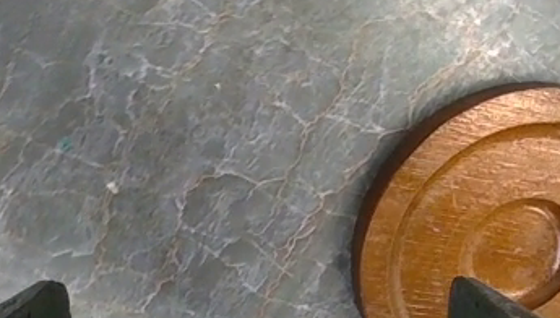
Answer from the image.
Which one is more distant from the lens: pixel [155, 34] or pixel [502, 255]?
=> pixel [502, 255]
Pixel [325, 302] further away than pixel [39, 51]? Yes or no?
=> yes
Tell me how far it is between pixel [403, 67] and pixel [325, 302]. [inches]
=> 3.1
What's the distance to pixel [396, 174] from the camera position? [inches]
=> 8.2
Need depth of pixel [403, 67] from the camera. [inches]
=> 8.3
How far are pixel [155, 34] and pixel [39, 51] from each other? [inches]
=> 1.3
